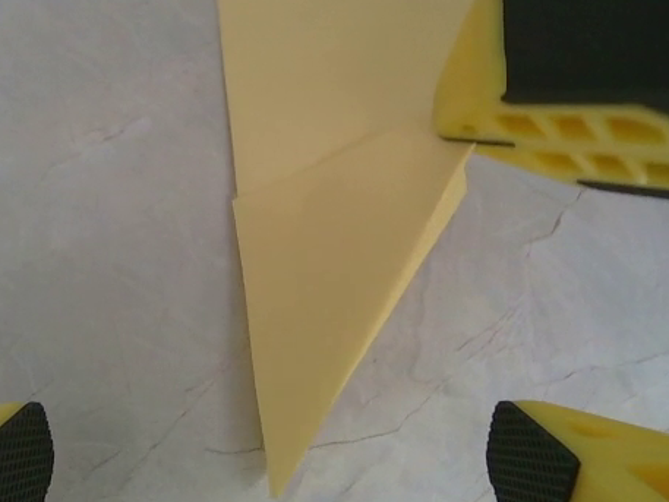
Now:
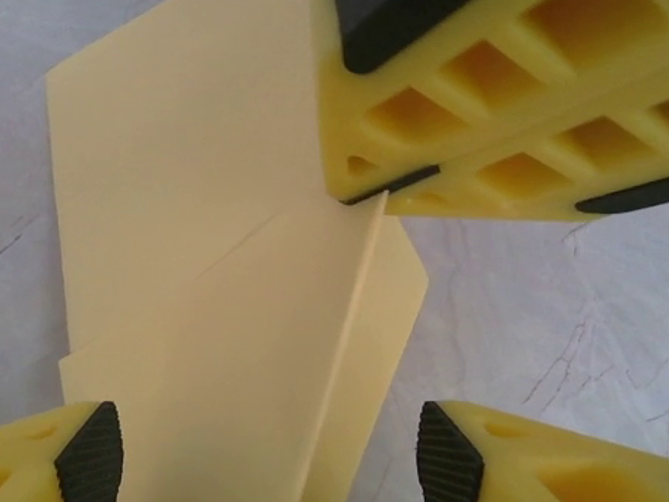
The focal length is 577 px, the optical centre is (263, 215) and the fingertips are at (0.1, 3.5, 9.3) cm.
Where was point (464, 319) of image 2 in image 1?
[434, 283]
